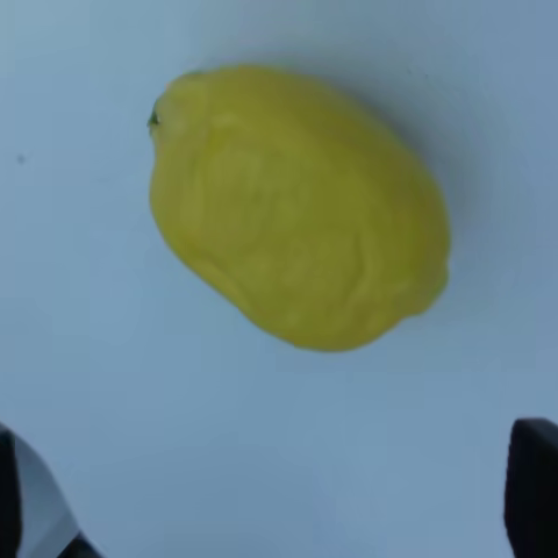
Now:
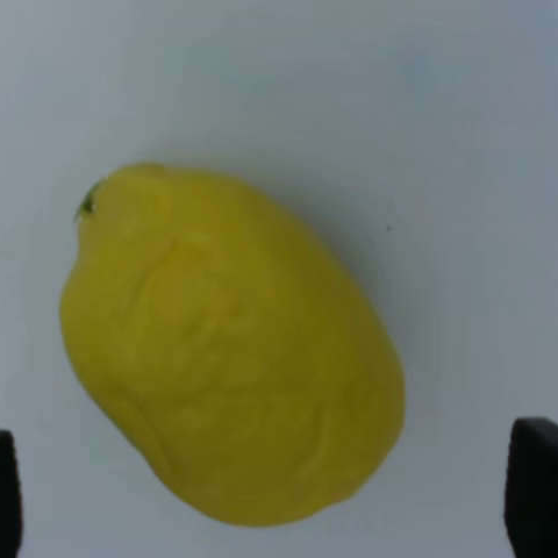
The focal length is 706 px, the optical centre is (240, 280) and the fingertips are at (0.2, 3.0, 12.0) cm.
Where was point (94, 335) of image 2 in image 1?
[172, 215]
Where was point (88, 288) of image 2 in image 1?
[160, 181]
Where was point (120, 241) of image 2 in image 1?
[176, 138]
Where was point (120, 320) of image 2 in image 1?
[186, 198]
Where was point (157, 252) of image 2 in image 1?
[203, 139]
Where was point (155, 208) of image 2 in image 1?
[198, 105]
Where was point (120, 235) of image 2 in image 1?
[177, 134]
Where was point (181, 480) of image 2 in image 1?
[261, 315]
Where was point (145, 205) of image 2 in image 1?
[191, 104]
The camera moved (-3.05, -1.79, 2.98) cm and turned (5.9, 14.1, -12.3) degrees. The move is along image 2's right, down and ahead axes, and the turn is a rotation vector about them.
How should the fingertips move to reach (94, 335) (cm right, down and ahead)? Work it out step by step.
Same point in image 1: (172, 215)
Lens distortion: small
Corrected for the turn = (172, 215) rotated by (-5.9, -14.1, 12.3) degrees = (-1, 253)
Disparity in x = -1 - 94 = -95 px
Pixels from centre = -1 - 240 = -241 px
Depth = (focal length * move right - pixels from centre * move ahead) / disparity = (706 * (-3.05) - (-241) * 2.98) / (-95) = (-2153.3 - (-718.18)) / (-95) = -1435.12 / (-95) = 15.1 cm
Right of the camera = (x - centre x) * depth / focal length = (94 - 240) * 15.1 / 706 = -3.1 cm
Down from the camera = (y - centre y) * depth / focal length = (335 - 280) * 15.1 / 706 = 1.2 cm
From the fingertips = (right, down, depth) - fingertips = (-3.1, 1.2, 15.1) - (0.2, 3.0, 12.0) = (-3.3, -1.8, 3.1) cm
If I closed now, would that point be between the fingertips? no
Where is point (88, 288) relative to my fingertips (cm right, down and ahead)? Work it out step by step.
Same point in image 1: (160, 181)
Lens distortion: small
Corrected for the turn = (160, 181) rotated by (-5.9, -14.1, 12.3) degrees = (-5, 216)
Disparity in x = -5 - 88 = -93 px
Pixels from centre = -5 - 240 = -245 px
Depth = (focal length * move right - pixels from centre * move ahead) / disparity = (706 * (-3.05) - (-245) * 2.98) / (-93) = (-2153.3 - (-730.1)) / (-93) = -1423.2 / (-93) = 15.3 cm
Right of the camera = (x - centre x) * depth / focal length = (88 - 240) * 15.3 / 706 = -3.3 cm
Down from the camera = (y - centre y) * depth / focal length = (288 - 280) * 15.3 / 706 = 0.2 cm
From the fingertips = (right, down, depth) - fingertips = (-3.3, 0.2, 15.3) - (0.2, 3.0, 12.0) = (-3.5, -2.8, 3.3) cm
If I closed now, would that point be between the fingertips? no
